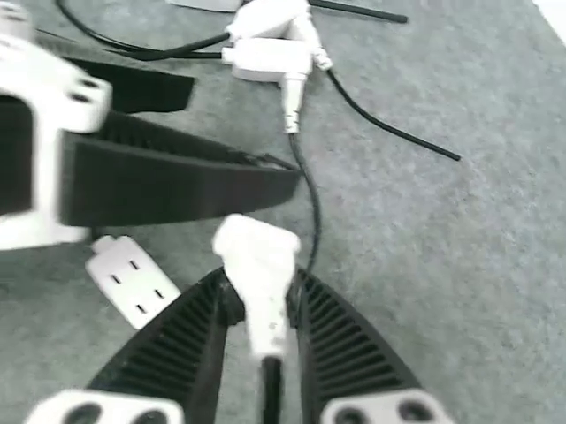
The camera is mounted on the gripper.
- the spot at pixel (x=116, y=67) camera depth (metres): 0.14
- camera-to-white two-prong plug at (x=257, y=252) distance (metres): 0.12
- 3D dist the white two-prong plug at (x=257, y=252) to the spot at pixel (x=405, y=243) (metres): 0.20
